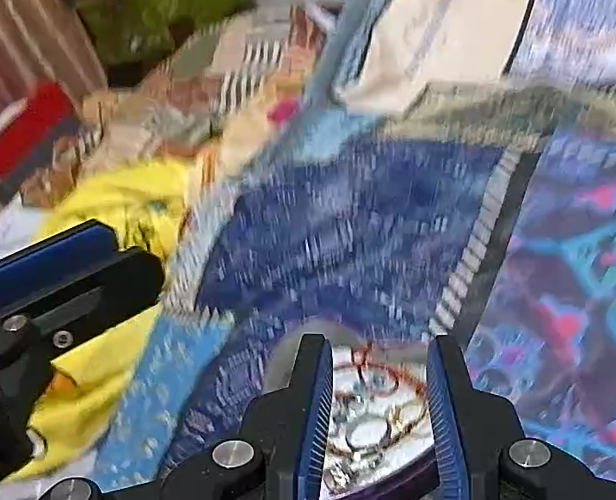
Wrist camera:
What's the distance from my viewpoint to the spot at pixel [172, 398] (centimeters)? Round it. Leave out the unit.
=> 32
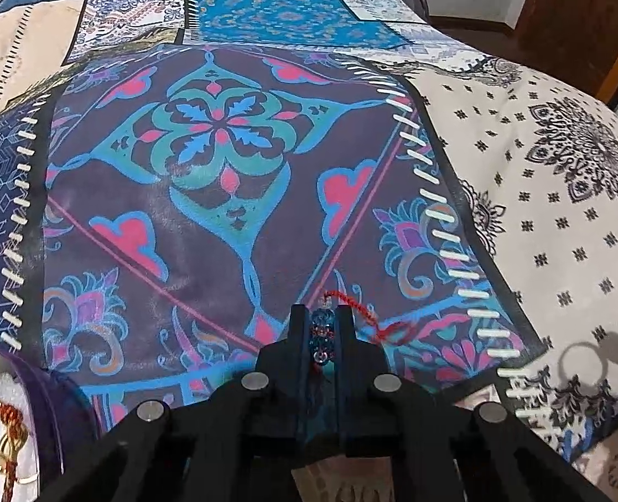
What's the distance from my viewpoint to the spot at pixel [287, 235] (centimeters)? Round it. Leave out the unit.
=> 13
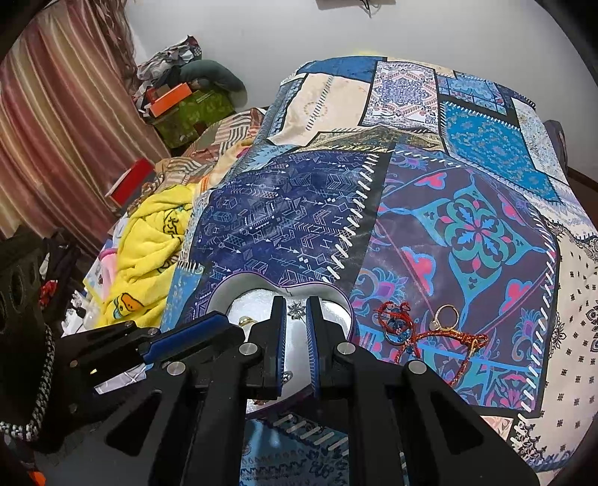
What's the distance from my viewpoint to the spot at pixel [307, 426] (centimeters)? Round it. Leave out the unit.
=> 12
